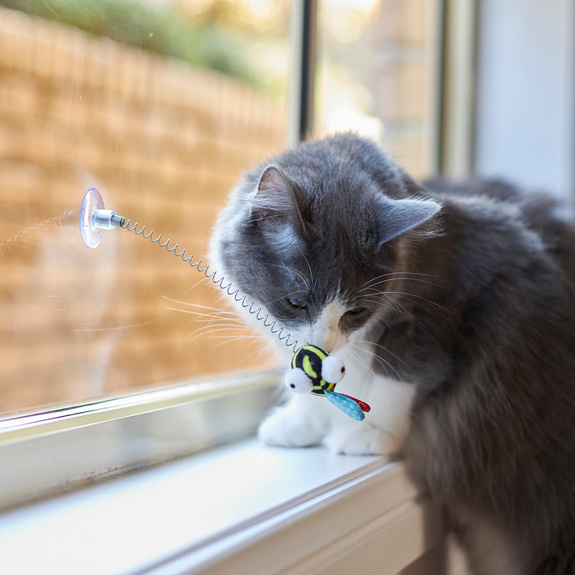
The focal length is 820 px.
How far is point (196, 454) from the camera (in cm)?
54.8
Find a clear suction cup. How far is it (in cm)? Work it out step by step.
Position in the image: (96, 218)
Edge pixels: (94, 187), (97, 245)
Span in the image = sqrt((97 - 94)**2 + (245 - 187)**2) = 58 px
True span ~ 3.5 cm
Distance = focal length * true span / span in the image = 820 * 3.5 / 58 = 49.5 cm
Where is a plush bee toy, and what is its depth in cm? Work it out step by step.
Position in the image: (322, 379)
Edge pixels: (294, 354), (364, 415)
Span in the image = sqrt((364 - 294)**2 + (415 - 354)**2) = 93 px
True span ~ 5.4 cm
Distance = focal length * true span / span in the image = 820 * 5.4 / 93 = 47.6 cm
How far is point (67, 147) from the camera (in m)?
0.489
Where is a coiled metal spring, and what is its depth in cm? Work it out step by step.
Position in the image: (217, 282)
Edge pixels: (114, 216), (296, 341)
Span in the image = sqrt((296 - 114)**2 + (341 - 216)**2) = 221 px
True span ~ 14.5 cm
Distance = focal length * true span / span in the image = 820 * 14.5 / 221 = 53.8 cm
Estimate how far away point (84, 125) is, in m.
0.502
